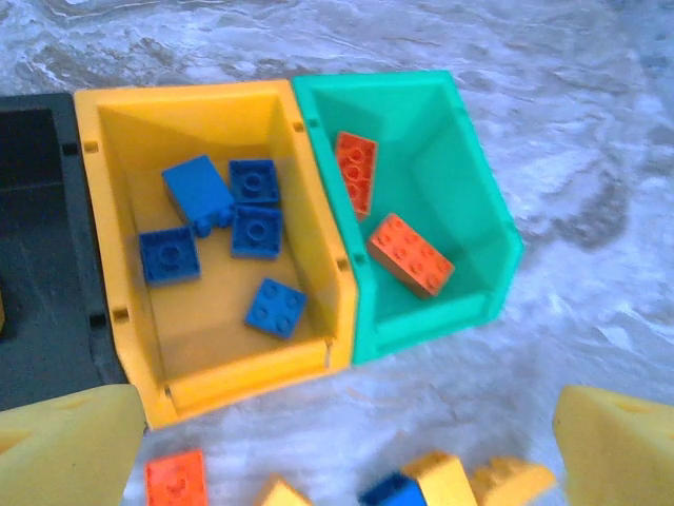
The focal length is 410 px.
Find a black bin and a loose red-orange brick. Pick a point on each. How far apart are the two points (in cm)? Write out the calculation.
Black bin: at (32, 241), depth ≈ 25.7 cm
Loose red-orange brick: at (177, 481), depth ≈ 23.4 cm
Gap across the image ≈ 17.1 cm
Depth gap = 25.7 - 23.4 = 2.3 cm
Straight-line distance = sqrt(gap across the image^2 + depth gap^2) = sqrt(17.1^2 + 2.3^2) = 17.3 cm
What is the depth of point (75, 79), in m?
0.298
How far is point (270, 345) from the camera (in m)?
0.279
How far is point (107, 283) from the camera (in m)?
0.192
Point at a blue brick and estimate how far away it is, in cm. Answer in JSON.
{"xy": [393, 491], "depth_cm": 25.4}
